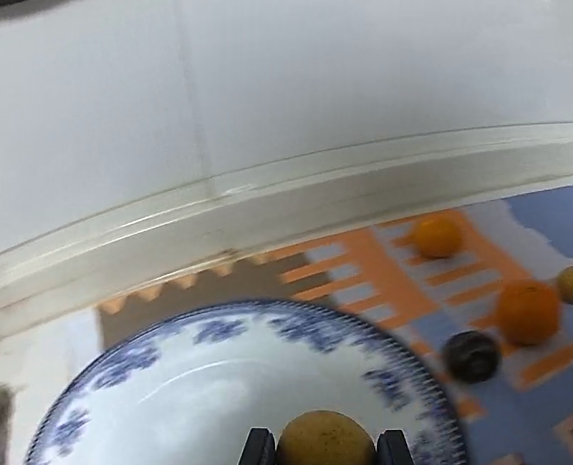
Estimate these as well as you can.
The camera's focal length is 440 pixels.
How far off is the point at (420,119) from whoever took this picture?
362 millimeters
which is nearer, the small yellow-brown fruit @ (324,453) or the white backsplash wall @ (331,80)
the small yellow-brown fruit
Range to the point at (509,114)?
387 millimeters
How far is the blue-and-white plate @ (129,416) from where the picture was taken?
208 millimeters
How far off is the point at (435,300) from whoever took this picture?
267 millimeters
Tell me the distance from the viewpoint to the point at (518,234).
327 millimeters
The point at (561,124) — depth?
415 millimeters
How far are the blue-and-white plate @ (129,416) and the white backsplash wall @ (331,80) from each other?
267 millimeters
